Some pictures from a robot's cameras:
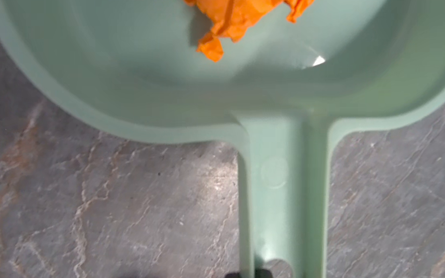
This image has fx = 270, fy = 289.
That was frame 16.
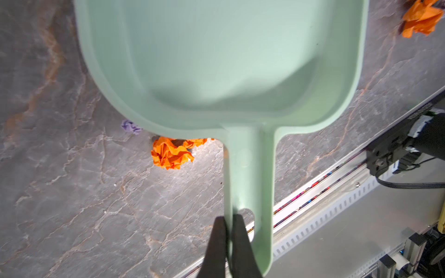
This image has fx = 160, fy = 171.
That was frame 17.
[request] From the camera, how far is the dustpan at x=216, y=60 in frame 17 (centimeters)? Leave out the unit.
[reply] 9.9
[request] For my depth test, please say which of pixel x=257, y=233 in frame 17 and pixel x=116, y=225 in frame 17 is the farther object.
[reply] pixel x=116, y=225 in frame 17
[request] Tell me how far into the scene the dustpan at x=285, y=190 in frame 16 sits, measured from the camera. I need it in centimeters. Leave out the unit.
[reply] 8.9
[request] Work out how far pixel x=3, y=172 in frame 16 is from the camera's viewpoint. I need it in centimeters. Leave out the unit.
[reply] 11.8
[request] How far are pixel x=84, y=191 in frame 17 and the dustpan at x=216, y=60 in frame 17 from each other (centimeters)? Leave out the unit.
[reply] 16.6
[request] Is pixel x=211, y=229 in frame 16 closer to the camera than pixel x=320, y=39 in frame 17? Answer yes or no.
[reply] No
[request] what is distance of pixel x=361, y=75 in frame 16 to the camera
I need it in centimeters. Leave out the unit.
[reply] 10.8
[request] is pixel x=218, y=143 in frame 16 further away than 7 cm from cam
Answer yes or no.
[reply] Yes
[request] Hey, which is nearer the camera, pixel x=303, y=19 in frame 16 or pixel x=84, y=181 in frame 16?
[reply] pixel x=303, y=19 in frame 16
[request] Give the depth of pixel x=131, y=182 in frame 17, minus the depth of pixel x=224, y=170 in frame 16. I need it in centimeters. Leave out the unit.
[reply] 2.4
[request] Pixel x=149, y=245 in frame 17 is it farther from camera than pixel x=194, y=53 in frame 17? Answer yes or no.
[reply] Yes
